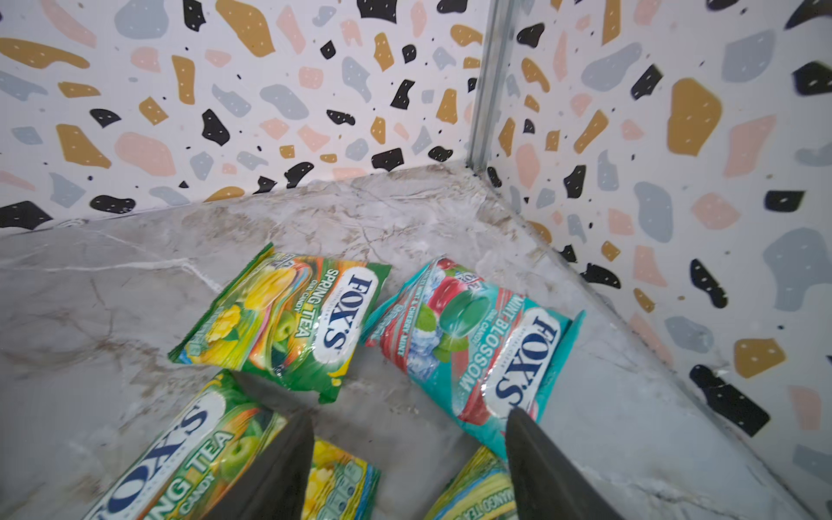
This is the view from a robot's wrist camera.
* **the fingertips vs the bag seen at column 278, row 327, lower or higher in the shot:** lower
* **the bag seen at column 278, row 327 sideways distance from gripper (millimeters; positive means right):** -109
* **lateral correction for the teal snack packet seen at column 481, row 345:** right
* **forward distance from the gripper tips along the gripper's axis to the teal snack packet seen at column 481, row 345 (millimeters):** 111
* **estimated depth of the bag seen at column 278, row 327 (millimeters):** 238
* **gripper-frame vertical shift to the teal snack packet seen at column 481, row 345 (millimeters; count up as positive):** -68
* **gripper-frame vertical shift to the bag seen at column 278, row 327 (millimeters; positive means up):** -65
